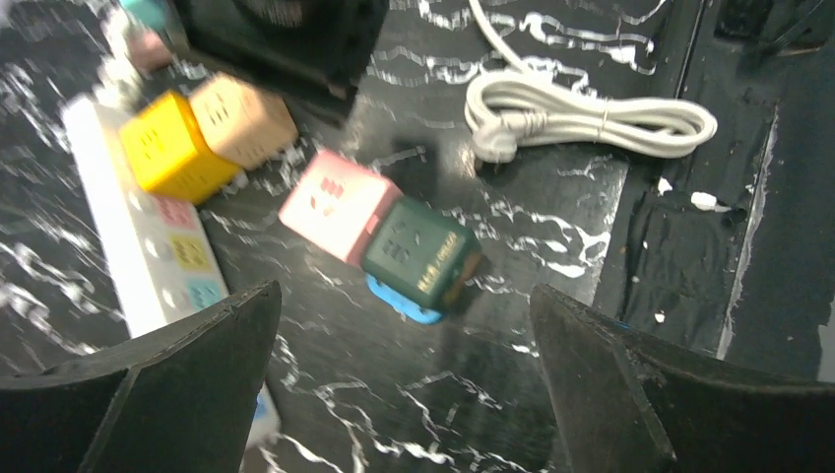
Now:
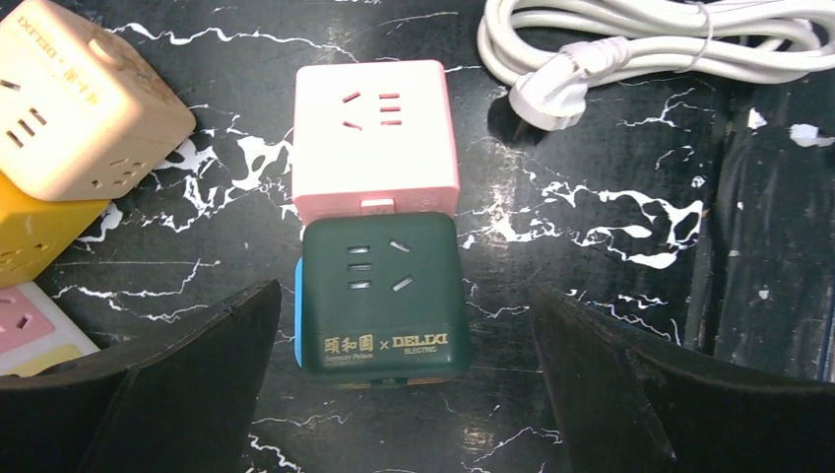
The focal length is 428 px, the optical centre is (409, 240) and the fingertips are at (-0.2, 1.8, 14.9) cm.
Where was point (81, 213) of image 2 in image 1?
[228, 169]
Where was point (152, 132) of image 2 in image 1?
[273, 132]
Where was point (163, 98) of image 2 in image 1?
[284, 117]
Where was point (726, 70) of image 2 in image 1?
[623, 142]
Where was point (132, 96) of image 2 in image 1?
[267, 111]
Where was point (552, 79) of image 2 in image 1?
[488, 128]
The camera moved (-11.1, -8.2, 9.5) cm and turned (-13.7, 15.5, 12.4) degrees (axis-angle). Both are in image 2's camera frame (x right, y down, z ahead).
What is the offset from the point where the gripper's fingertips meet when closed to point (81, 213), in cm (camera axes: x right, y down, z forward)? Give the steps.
In image 1: (228, 169)
Lens distortion: small
With the camera's turn undone = (228, 169) rotated by (13.7, -15.5, -12.4) degrees = (22, 100)
Disparity in y = 100 - 213 = -113 px
Pixels from centre = 100 - 240 = -140 px
Depth = (focal length * move down - pixels from centre * move ahead) / disparity = (428 * (-8.2) - (-140) * 9.5) / (-113) = (-3509.6 - (-1330)) / (-113) = -2179.6 / (-113) = 19.3 cm
Right of the camera: about -15.1 cm
Down from the camera: about -1.2 cm
Offset = (right, down, depth) - fingertips = (-15.1, -1.2, 19.3) - (-0.2, 1.8, 14.9) = (-14.9, -3.0, 4.4) cm
Between the fingers? no
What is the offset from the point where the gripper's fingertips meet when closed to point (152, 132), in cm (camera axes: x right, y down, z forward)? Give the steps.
In image 1: (273, 132)
Lens distortion: small
With the camera's turn undone = (273, 132) rotated by (13.7, -15.5, -12.4) degrees = (69, 43)
Disparity in y = 43 - 132 = -89 px
Pixels from centre = 43 - 240 = -197 px
Depth = (focal length * move down - pixels from centre * move ahead) / disparity = (428 * (-8.2) - (-197) * 9.5) / (-89) = (-3509.6 - (-1871.5)) / (-89) = -1638.1 / (-89) = 18.4 cm
Right of the camera: about -11.2 cm
Down from the camera: about -4.7 cm
Offset = (right, down, depth) - fingertips = (-11.2, -4.7, 18.4) - (-0.2, 1.8, 14.9) = (-11.0, -6.5, 3.5) cm
Between the fingers? no
